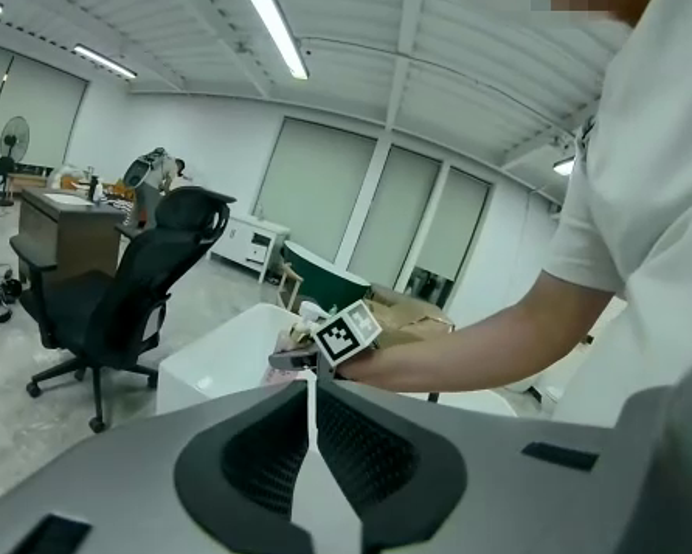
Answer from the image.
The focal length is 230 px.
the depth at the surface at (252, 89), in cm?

Roughly 296.3 cm.

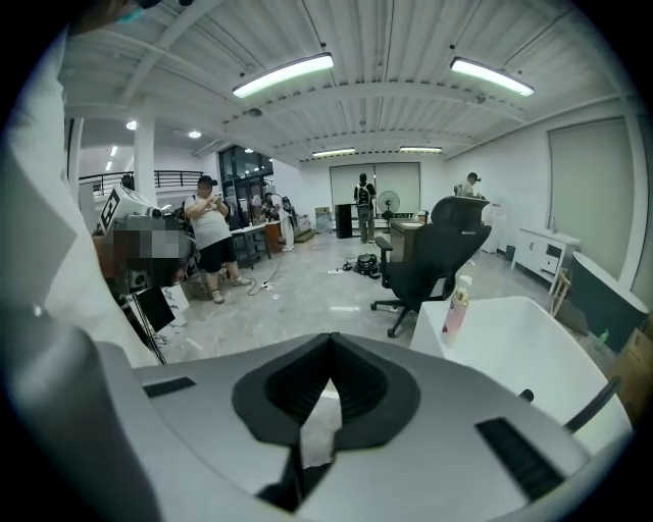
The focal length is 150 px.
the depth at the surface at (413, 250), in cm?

Roughly 76.8 cm.

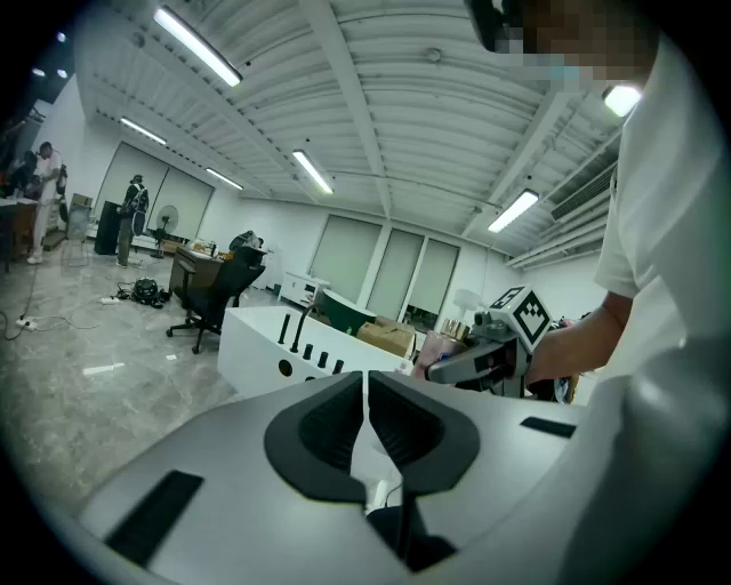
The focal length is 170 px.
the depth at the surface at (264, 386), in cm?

Roughly 97.2 cm.

